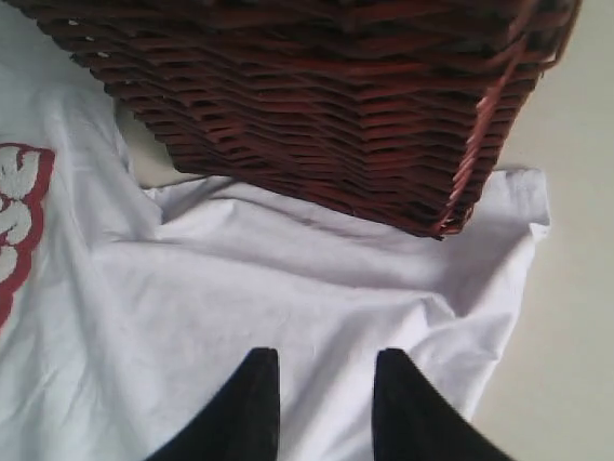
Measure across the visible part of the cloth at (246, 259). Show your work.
Physical size ~ 35.4 cm
Opposite edges: (31, 259), (531, 259)
Apparent size = 531 - 31 = 500 px
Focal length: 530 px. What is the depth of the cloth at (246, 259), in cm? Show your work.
Depth = focal length * physical size / apparent size = 530 * 35.4 / 500 = 37.5 cm
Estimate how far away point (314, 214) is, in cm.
37.7
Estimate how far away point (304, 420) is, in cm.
34.0
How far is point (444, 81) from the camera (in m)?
0.187
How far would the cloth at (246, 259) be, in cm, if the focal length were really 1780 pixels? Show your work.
Depth = focal length * physical size / apparent size = 1780 * 35.4 / 500 = 126.0 cm
